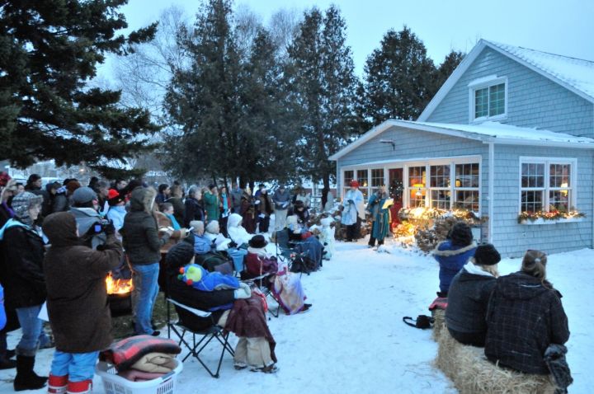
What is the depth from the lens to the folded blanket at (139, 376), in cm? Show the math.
Edges: (118, 374), (165, 374)
Physical size parallel to the image plane ~ 33.7 cm
Apparent size = 165 - 118 = 47 px
Focal length ~ 420 px
Depth = focal length * physical size / apparent size = 420 * 33.7 / 47 = 301.1 cm
